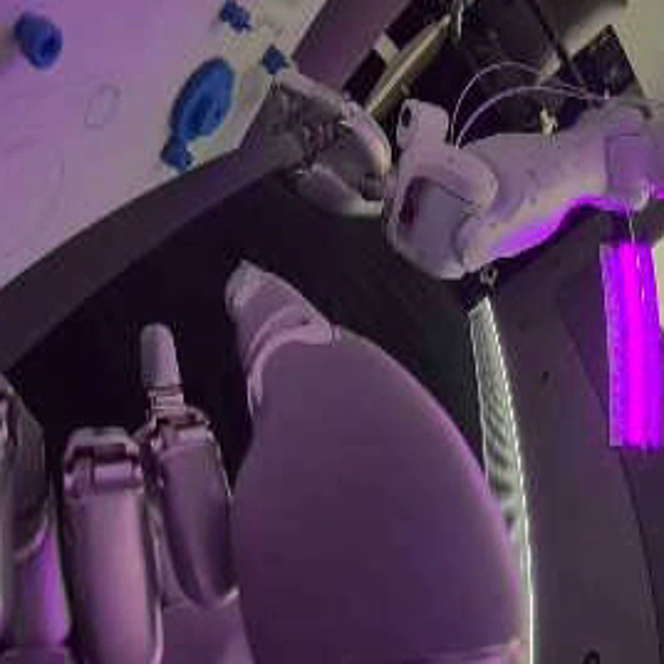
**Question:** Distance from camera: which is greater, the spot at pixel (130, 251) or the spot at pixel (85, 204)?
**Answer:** spot at pixel (130, 251)

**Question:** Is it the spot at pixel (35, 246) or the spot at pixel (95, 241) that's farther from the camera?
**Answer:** spot at pixel (95, 241)

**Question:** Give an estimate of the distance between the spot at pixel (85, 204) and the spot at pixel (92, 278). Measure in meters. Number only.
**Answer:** 0.119

